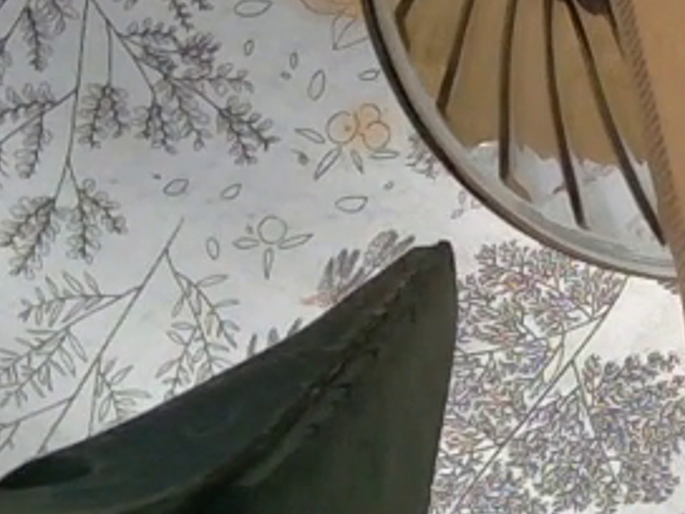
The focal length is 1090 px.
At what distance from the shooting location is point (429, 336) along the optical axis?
135 mm

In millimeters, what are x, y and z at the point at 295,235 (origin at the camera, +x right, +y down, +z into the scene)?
(-12, -7, 334)

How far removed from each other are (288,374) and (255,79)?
22.5cm

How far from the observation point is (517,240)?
12.99 inches

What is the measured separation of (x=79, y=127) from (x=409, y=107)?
198 mm

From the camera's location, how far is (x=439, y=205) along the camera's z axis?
12.91 inches

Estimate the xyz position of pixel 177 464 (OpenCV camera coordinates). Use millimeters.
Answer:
(-11, 15, 84)

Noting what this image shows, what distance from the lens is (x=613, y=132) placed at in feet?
0.564

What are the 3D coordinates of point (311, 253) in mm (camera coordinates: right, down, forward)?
(-8, -1, 335)

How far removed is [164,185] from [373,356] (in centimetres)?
23.2

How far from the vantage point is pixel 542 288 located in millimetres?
334

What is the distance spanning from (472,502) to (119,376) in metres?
0.115

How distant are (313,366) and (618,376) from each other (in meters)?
0.254

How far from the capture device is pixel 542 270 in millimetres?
332

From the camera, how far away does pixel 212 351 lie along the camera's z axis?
347mm

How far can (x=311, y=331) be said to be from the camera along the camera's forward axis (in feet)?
0.388

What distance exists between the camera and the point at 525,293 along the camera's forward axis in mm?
335
